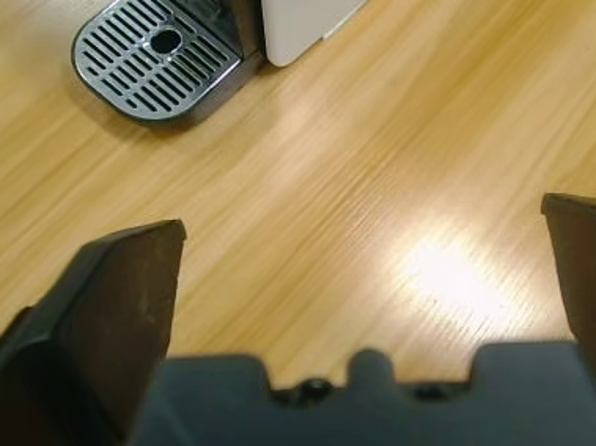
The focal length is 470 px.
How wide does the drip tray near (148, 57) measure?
8.4 cm
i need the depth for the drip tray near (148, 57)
28.5 cm
